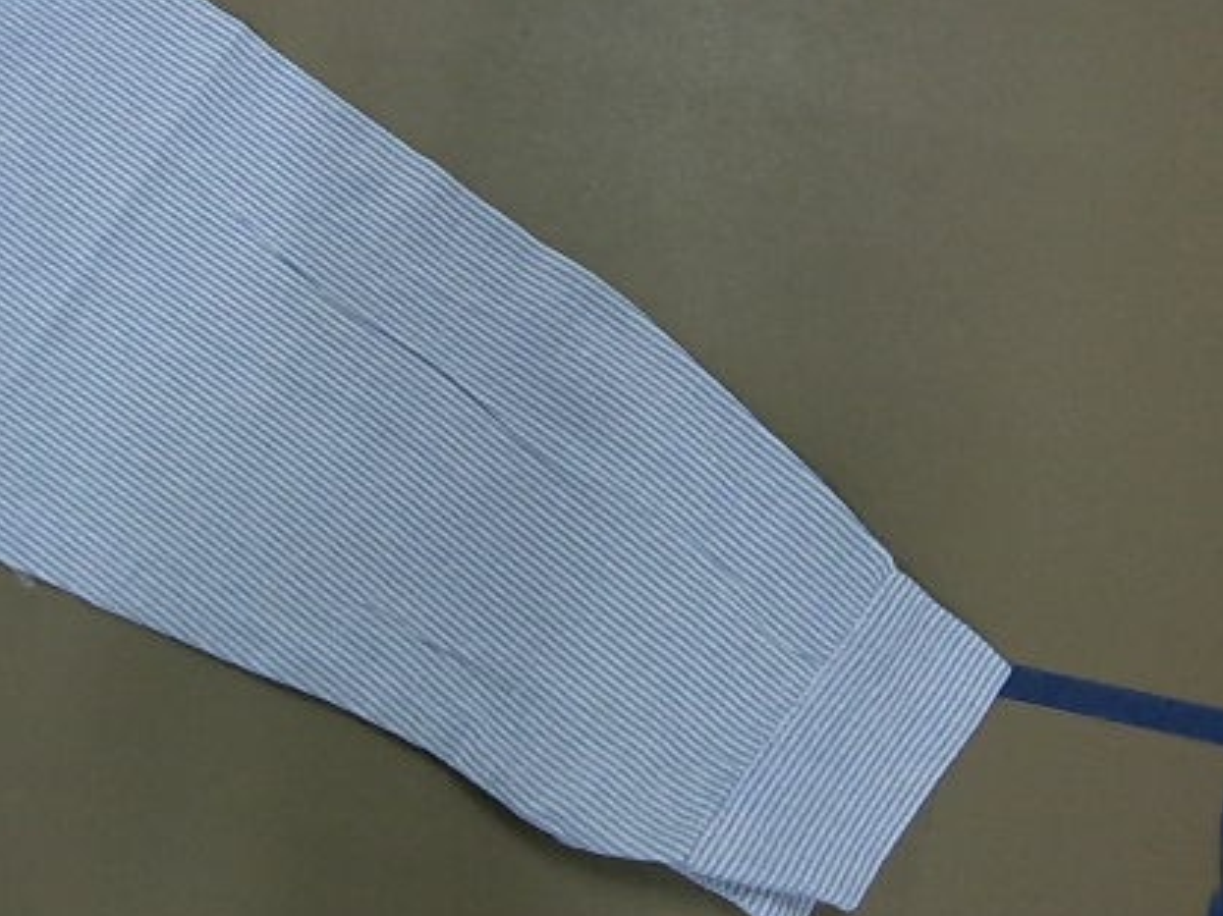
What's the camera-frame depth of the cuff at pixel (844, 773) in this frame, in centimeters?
38.3 cm
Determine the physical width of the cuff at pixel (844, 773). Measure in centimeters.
4.2 cm
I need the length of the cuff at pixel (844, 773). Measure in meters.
0.100 m
